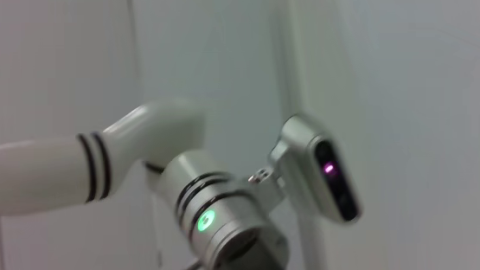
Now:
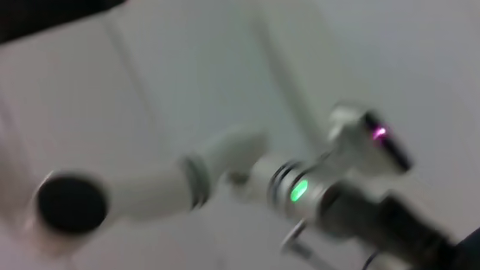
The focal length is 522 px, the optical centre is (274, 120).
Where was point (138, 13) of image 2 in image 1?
out of view
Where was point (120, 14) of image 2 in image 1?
out of view
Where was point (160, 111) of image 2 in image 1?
[151, 73]
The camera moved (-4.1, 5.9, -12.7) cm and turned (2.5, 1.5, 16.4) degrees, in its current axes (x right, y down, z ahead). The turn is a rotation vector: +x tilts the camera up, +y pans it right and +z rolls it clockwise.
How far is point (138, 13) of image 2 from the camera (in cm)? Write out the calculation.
In image 1: out of view, so can't triangulate
Depth ≈ 144.6 cm
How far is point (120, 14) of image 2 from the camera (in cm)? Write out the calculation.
In image 1: out of view, so can't triangulate
Depth ≈ 145.6 cm
